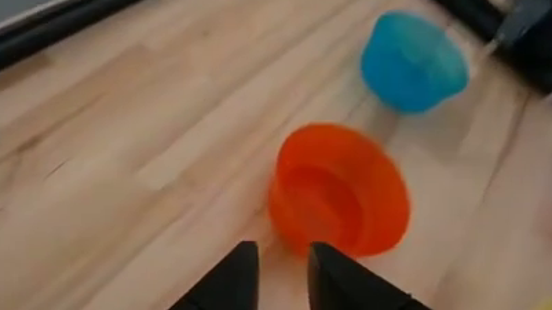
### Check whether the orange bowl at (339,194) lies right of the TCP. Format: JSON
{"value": true}

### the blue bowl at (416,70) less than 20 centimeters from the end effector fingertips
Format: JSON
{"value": false}

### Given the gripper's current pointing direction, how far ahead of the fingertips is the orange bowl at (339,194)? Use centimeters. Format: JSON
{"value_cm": 27.5}

